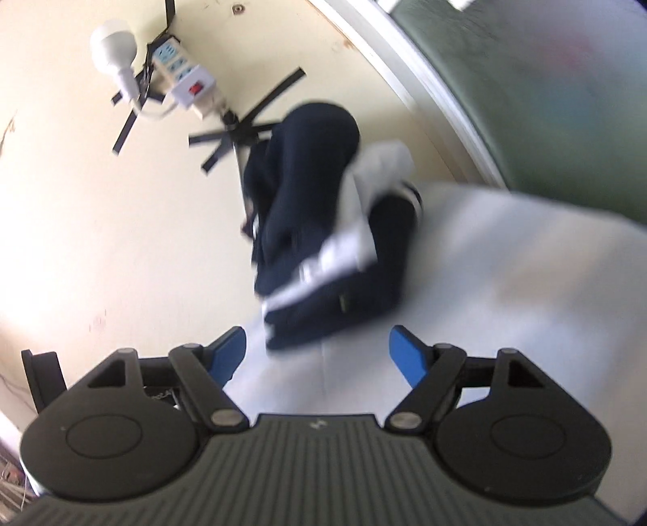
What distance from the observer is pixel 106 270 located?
0.452 metres

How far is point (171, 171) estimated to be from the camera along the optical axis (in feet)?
1.322

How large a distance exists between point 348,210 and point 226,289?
0.890 ft

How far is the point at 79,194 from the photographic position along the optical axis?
1.296 ft

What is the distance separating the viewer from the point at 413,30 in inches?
12.96

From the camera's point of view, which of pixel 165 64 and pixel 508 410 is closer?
pixel 508 410

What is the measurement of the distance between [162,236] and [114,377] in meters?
0.427

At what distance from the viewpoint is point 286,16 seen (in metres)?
0.322

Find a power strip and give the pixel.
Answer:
[184,77]

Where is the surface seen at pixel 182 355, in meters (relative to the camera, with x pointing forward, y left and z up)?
(0.089, 0.048, -0.027)

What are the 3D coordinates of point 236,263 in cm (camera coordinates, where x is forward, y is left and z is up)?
(45.4, 14.3, 1.7)

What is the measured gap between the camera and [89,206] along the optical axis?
16.03 inches

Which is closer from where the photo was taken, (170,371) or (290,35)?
(170,371)

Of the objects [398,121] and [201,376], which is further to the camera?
[398,121]

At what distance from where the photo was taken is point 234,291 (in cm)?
47.0

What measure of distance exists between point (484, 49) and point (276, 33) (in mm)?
303

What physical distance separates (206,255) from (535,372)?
458 millimetres

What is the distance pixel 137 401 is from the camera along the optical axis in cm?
5.7
